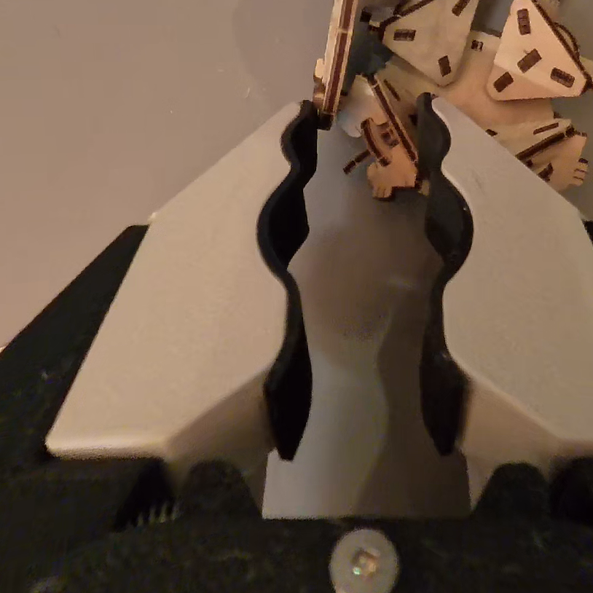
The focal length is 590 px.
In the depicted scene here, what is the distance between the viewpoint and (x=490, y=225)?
9.1cm

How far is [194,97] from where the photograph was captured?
172 millimetres

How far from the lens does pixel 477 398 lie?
71mm

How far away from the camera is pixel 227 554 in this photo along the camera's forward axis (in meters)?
0.058

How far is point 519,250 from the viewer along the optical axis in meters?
0.086

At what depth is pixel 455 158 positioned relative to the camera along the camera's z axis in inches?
4.12

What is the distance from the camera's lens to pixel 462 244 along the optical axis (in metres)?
0.094

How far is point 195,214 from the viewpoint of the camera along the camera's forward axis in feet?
0.326
